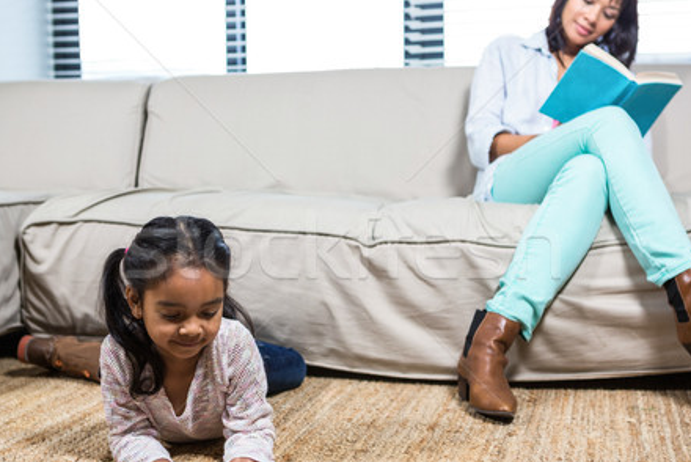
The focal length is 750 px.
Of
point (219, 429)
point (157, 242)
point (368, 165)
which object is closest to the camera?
point (157, 242)

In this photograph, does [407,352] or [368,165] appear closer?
[407,352]

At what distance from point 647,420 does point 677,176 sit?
0.81 metres

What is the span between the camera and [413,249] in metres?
1.35

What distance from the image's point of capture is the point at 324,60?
2771mm

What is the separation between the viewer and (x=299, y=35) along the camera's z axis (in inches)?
109

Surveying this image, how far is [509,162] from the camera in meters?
1.45

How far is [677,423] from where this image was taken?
114 centimetres

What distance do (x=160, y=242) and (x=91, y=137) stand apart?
129 cm

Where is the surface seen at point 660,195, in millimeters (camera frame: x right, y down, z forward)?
(514, -57, 1234)

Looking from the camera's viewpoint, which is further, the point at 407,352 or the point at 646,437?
the point at 407,352

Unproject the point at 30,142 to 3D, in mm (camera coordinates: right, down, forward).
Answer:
(-859, -242, 2061)

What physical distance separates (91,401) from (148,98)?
1061 mm

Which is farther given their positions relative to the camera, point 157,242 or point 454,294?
point 454,294

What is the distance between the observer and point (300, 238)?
4.60ft

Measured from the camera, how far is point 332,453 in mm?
1018

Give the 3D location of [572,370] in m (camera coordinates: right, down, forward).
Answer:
(0.40, 0.25, 1.33)

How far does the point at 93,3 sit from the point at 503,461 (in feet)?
8.30

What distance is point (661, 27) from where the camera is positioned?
8.07 feet

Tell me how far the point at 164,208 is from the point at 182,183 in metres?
0.46

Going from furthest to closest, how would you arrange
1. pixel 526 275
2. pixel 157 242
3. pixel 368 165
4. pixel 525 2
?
pixel 525 2 → pixel 368 165 → pixel 526 275 → pixel 157 242

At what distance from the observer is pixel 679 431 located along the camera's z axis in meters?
1.10

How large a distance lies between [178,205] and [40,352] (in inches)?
15.2
